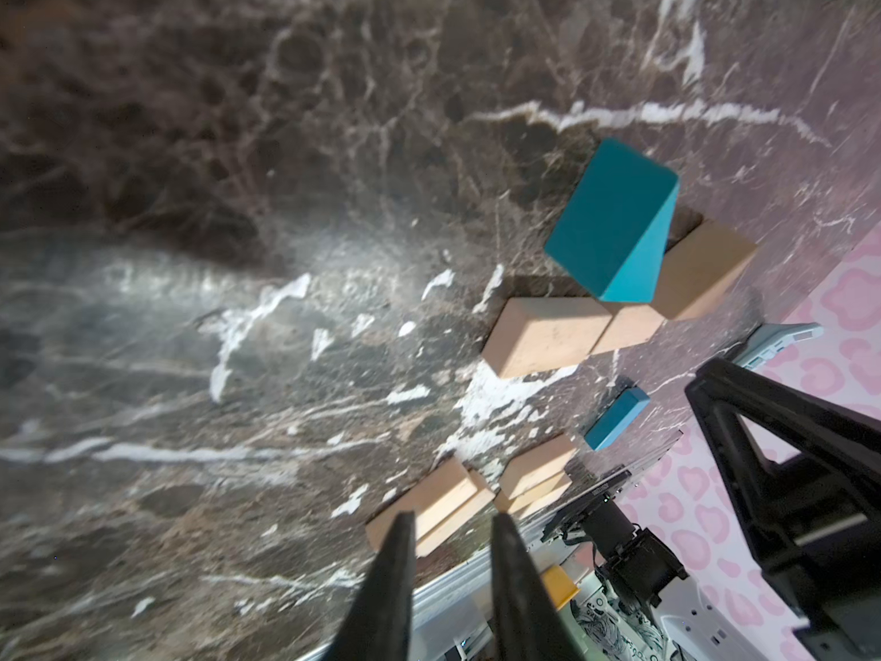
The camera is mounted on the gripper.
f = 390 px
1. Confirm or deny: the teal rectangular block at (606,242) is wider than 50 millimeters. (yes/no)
no
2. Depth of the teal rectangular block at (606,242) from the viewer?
123 millimeters
